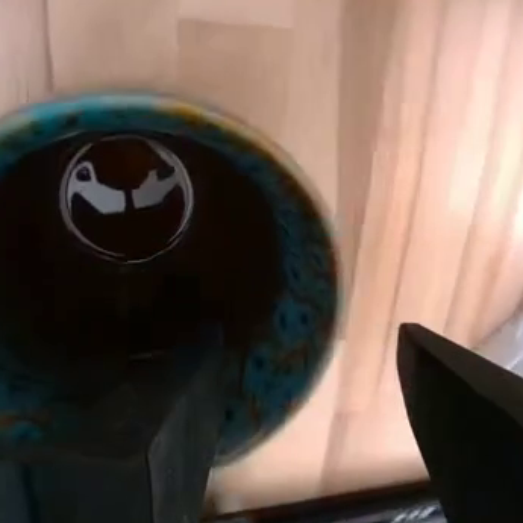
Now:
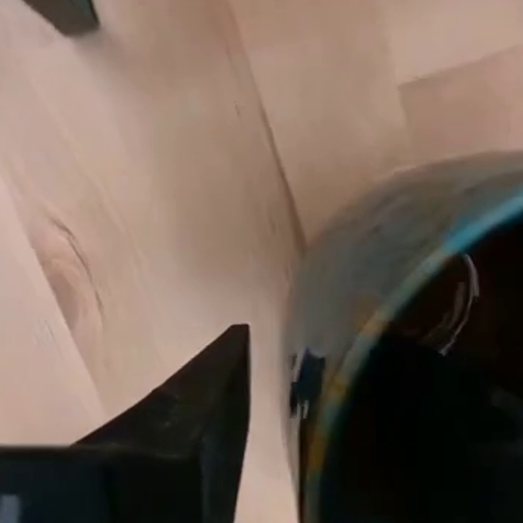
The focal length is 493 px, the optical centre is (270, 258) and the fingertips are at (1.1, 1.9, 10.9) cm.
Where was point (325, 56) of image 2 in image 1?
out of view
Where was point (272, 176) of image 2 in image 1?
[37, 56]
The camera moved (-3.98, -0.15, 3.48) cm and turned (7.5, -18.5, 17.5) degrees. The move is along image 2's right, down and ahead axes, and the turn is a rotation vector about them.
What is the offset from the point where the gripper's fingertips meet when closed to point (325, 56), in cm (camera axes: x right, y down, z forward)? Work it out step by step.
In image 1: out of view, so can't triangulate
Depth by eye ≈ 16.9 cm
Right of the camera = (x - centre x) × depth / focal length = (325 - 270) × 16.9 / 493 = 1.9 cm
Down from the camera = (y - centre y) × depth / focal length = (56 - 258) × 16.9 / 493 = -6.9 cm
Offset = (right, down, depth) - fingertips = (1.9, -6.9, 16.9) - (1.1, 1.9, 10.9) = (0.8, -8.8, 6.0) cm
Between the fingers? no
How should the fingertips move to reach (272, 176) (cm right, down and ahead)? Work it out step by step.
In image 1: (37, 56)
Lens distortion: small
Corrected for the turn = (37, 56) rotated by (-7.5, 18.5, -17.5) degrees = (181, 189)
Shift in x = 181 - 272 = -91 px
Pixels from centre = 181 - 270 = -89 px
Depth = (focal length × move right - pixels from centre × move ahead) / shift = (493 × (-3.98) - (-89) × 3.48) / (-91) = (-1962.14 - (-309.72)) / (-91) = -1652.42 / (-91) = 18.2 cm
Right of the camera = (x - centre x) × depth / focal length = (272 - 270) × 18.2 / 493 = 0.1 cm
Down from the camera = (y - centre y) × depth / focal length = (176 - 258) × 18.2 / 493 = -3.0 cm
Offset = (right, down, depth) - fingertips = (0.1, -3.0, 18.2) - (1.1, 1.9, 10.9) = (-1.0, -4.9, 7.3) cm
Between the fingers? no
